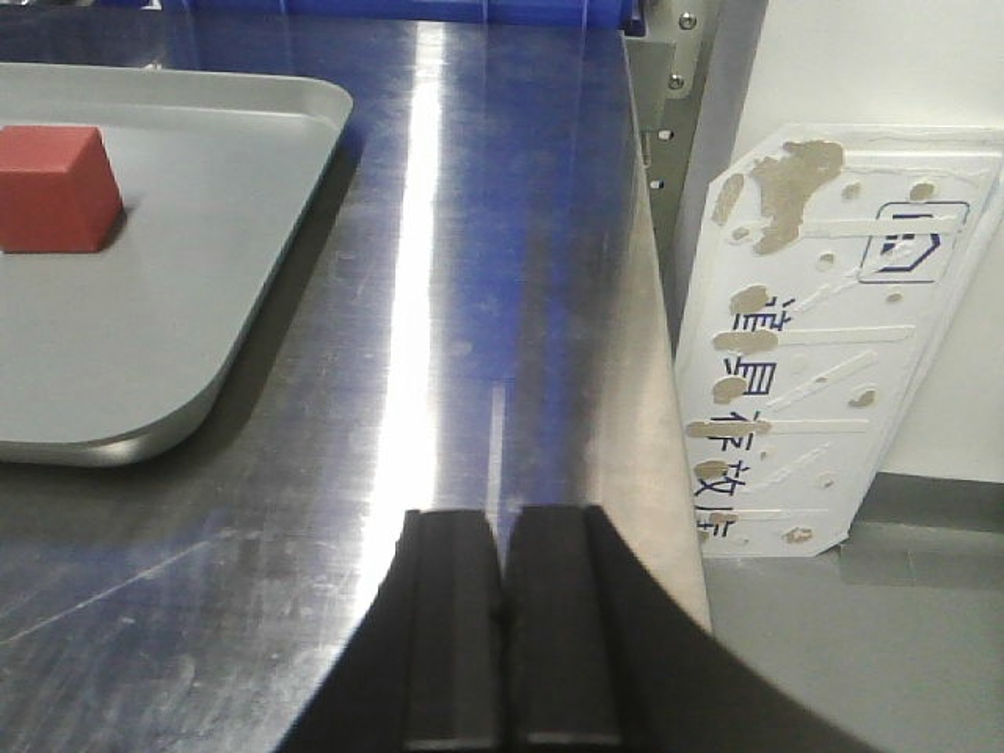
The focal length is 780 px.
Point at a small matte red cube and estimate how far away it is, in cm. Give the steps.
Position in the image: (58, 189)
Edges: (61, 126), (61, 253)
Size in pixels = 253 − 126 = 127 px
True size ≈ 4.8 cm
Depth = focal length × true size ÷ size in pixels = 780 × 4.8 ÷ 127 = 29.5 cm
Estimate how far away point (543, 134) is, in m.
0.402
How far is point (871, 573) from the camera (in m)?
1.177
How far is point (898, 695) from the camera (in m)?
1.038
